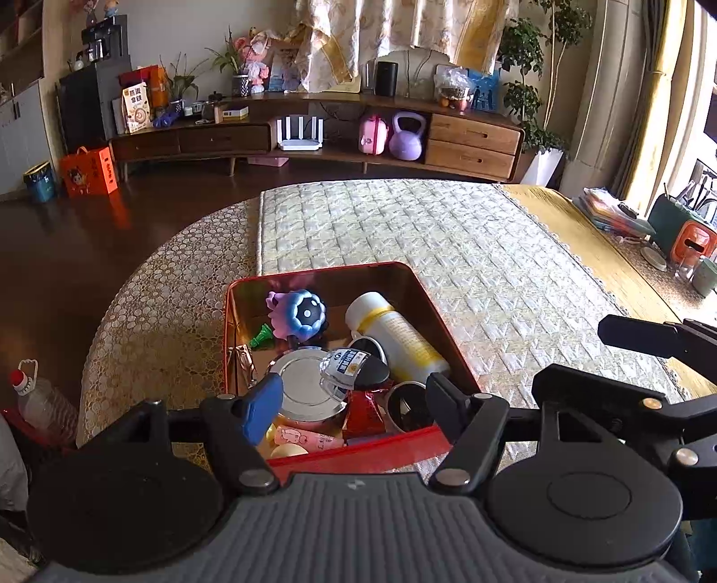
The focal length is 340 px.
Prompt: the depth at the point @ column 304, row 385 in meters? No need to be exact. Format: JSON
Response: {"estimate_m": 0.26}

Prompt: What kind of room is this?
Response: It looks like a living room in a home, with a table in front and a low wooden cabinet along the back.

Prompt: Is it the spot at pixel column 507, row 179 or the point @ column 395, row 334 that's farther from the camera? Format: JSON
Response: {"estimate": "spot at pixel column 507, row 179"}

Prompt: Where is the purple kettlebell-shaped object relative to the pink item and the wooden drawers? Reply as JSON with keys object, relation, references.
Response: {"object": "purple kettlebell-shaped object", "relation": "between", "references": ["pink item", "wooden drawers"]}

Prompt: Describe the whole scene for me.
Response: A black gripper with blue pads on its fingers is reaching over an open container of mixed small items on a covered table. Behind the table is a dark floor and a long low wooden cabinet holding plants, toys and other household things. Patterned curtains hang at the back, and more clutter sits at the right edge.

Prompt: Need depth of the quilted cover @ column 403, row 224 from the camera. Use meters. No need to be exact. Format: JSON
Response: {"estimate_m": 0.52}

